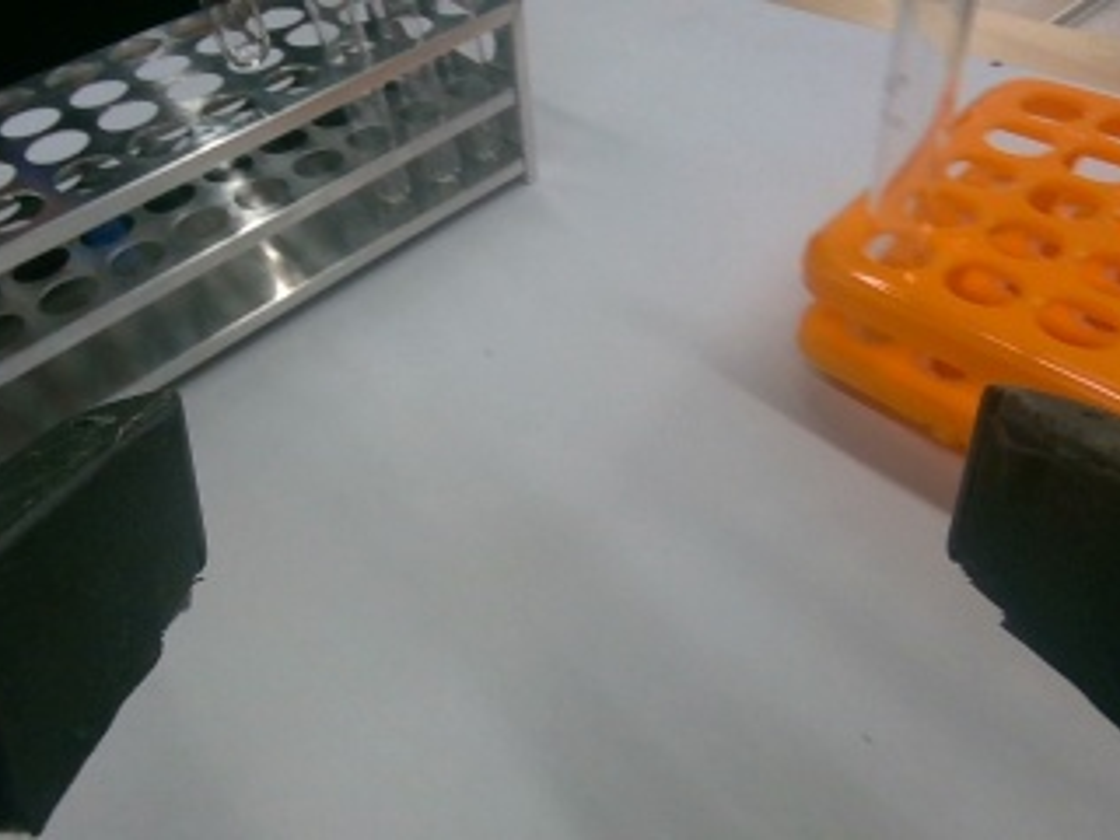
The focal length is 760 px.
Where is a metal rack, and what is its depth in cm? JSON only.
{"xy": [43, 246], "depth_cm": 20.6}
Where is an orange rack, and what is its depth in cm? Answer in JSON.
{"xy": [1058, 274], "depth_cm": 18.7}
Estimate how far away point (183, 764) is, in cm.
17.8
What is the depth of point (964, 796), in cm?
15.8
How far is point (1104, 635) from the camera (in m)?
0.068
